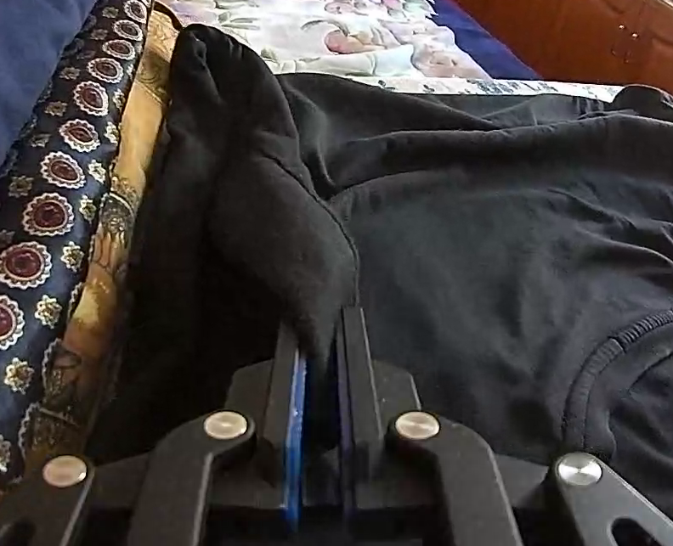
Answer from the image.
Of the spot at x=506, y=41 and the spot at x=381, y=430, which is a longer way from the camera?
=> I think the spot at x=506, y=41.
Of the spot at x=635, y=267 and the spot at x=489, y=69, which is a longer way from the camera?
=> I think the spot at x=489, y=69.
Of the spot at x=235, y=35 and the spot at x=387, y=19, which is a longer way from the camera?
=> I think the spot at x=387, y=19.
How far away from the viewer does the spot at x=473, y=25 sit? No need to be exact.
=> About 121 cm.
